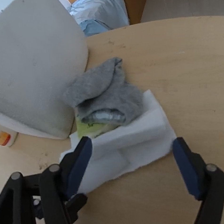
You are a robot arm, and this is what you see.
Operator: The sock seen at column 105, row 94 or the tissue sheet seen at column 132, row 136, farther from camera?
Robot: The sock.
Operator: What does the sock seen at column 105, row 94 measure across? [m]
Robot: 0.070 m.
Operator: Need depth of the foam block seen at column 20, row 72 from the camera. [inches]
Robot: 4.4 in.
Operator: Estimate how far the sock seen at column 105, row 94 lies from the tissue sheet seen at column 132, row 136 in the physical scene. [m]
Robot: 0.054 m.
